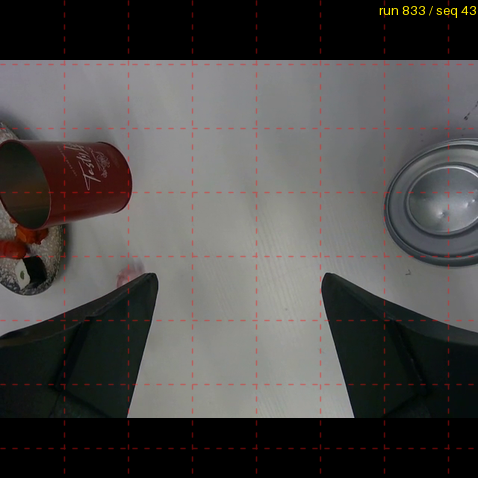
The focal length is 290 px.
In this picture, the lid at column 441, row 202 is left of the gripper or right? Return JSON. {"estimate": "right"}
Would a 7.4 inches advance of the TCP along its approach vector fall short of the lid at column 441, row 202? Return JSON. {"estimate": false}
